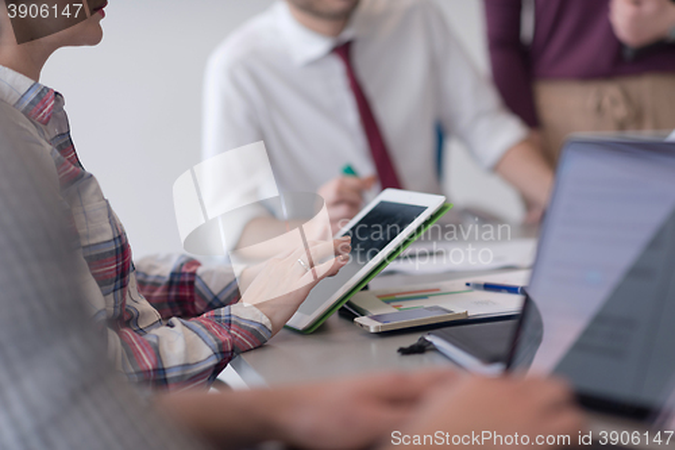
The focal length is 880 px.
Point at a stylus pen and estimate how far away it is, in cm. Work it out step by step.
Position in the image: (496, 288)
Edge pixels: (466, 284), (524, 291)
Apparent span = √((524 − 466)² + (291 − 284)²) = 58 px
True span ≈ 7.6 cm
Depth = focal length × true span ÷ apparent span = 880 × 7.6 ÷ 58 = 115.3 cm
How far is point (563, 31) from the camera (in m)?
1.882
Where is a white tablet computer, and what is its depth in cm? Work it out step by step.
Position in the image: (367, 247)
Edge pixels: (294, 329), (419, 193)
Apparent span = √((419 − 294)² + (329 − 193)²) = 185 px
True span ≈ 22.6 cm
Depth = focal length × true span ÷ apparent span = 880 × 22.6 ÷ 185 = 107.5 cm
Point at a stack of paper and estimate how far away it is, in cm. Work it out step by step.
Position in the image: (446, 296)
Edge pixels: (351, 302), (527, 283)
Apparent span = √((527 − 351)² + (302 − 283)²) = 177 px
True span ≈ 22.5 cm
Depth = focal length × true span ÷ apparent span = 880 × 22.5 ÷ 177 = 111.9 cm
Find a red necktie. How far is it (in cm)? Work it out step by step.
Position in the image: (370, 125)
Edge pixels: (342, 45), (394, 188)
Apparent span = √((394 − 342)² + (188 − 45)²) = 152 px
True span ≈ 31.5 cm
Depth = focal length × true span ÷ apparent span = 880 × 31.5 ÷ 152 = 182.4 cm
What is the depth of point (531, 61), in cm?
197.9
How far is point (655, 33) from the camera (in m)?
1.783
